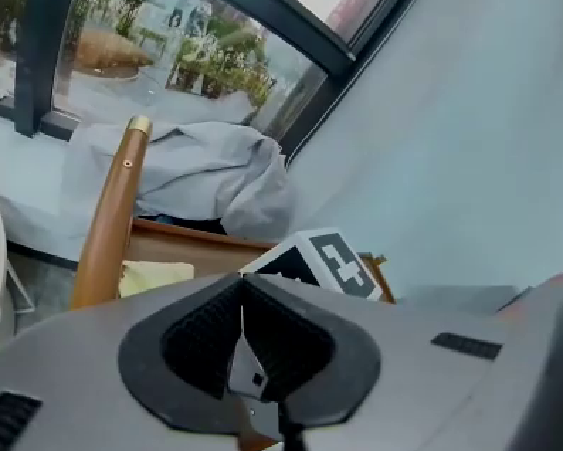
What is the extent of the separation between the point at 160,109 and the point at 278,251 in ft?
2.637

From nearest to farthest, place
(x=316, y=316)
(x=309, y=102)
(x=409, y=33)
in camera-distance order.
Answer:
(x=316, y=316) < (x=409, y=33) < (x=309, y=102)

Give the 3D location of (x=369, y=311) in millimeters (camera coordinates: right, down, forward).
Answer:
(33, 33, 81)

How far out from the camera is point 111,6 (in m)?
0.271

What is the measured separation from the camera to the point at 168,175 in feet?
1.571

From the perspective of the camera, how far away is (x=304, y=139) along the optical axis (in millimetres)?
720

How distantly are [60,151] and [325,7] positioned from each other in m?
0.947

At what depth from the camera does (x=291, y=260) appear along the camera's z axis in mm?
135

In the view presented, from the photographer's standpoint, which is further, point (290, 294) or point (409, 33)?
point (409, 33)

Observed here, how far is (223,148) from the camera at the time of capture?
60.0 centimetres

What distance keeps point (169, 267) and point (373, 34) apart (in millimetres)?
818

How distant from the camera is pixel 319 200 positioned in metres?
0.667

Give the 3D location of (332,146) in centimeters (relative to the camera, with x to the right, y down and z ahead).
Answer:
(16.8, -24.1, 65.0)

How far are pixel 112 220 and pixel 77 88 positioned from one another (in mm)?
806

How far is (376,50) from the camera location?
0.515m

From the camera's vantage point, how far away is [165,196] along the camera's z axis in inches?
20.07

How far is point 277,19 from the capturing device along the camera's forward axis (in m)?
0.405

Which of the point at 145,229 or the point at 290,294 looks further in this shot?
the point at 145,229

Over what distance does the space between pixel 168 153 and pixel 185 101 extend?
0.310 metres

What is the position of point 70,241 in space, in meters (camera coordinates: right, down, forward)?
(-0.574, 0.084, 0.432)

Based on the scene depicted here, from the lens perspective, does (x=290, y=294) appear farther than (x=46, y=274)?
No

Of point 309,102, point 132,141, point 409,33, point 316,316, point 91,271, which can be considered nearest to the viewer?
point 316,316

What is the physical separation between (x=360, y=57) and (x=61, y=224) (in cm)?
100.9
